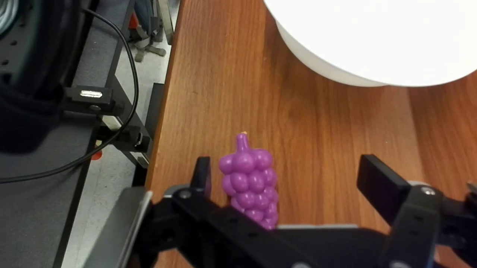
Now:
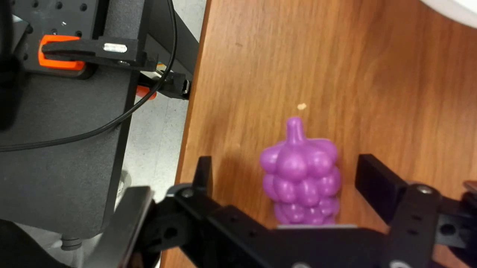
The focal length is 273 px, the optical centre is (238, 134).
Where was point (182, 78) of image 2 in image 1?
[137, 131]
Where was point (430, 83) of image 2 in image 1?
[322, 117]
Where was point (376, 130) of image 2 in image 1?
[295, 147]
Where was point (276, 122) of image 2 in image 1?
[226, 145]
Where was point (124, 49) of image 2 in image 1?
[100, 95]
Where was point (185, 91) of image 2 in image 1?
[139, 142]
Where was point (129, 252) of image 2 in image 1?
on the gripper
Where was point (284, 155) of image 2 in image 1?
[237, 156]
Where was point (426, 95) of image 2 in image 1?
[321, 124]
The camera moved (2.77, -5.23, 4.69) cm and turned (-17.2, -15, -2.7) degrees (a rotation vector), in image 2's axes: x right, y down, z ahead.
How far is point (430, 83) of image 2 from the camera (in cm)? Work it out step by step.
In image 1: (322, 117)
Lens distortion: small
With the camera's turn undone = (322, 117) rotated by (17.2, 15, 2.7) degrees = (423, 29)
Parallax in y = 29 - 83 = -54 px
Pixels from centre = 29 - 134 = -105 px
Depth = (focal length * move down - pixels from centre * move ahead) / parallax = (273 * (-5.23) - (-105) * 4.69) / (-54) = (-1427.79 - (-492.45)) / (-54) = -935.34 / (-54) = 17.3 cm
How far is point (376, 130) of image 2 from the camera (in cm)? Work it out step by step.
In image 1: (295, 147)
Lens distortion: small
With the camera's turn undone = (295, 147) rotated by (17.2, 15, 2.7) degrees = (381, 65)
Parallax in y = 65 - 130 = -65 px
Pixels from centre = 65 - 134 = -69 px
Depth = (focal length * move down - pixels from centre * move ahead) / parallax = (273 * (-5.23) - (-69) * 4.69) / (-65) = (-1427.79 - (-323.61)) / (-65) = -1104.18 / (-65) = 17.0 cm
